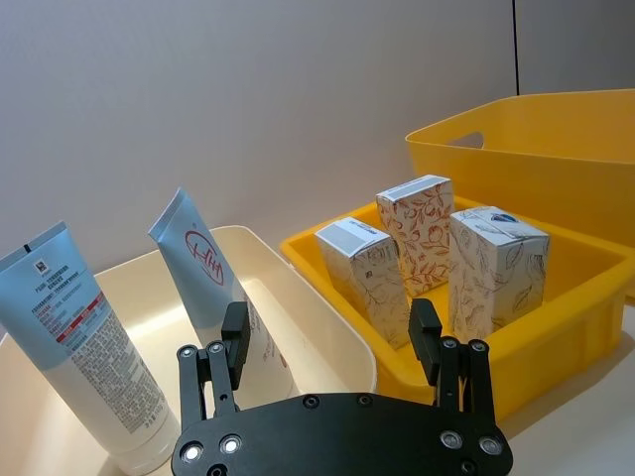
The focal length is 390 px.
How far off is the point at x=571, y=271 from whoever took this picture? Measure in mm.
289
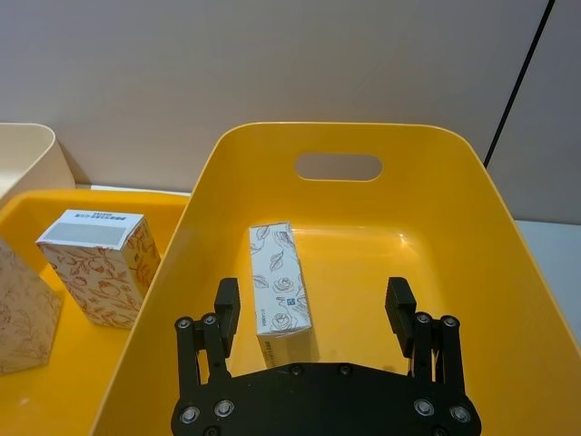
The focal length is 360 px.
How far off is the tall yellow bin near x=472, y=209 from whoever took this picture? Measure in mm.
267
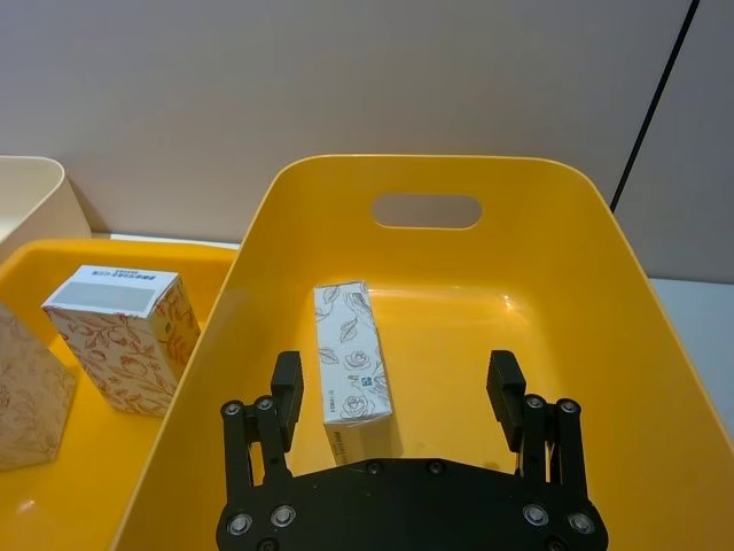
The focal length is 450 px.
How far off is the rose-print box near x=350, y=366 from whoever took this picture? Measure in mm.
243
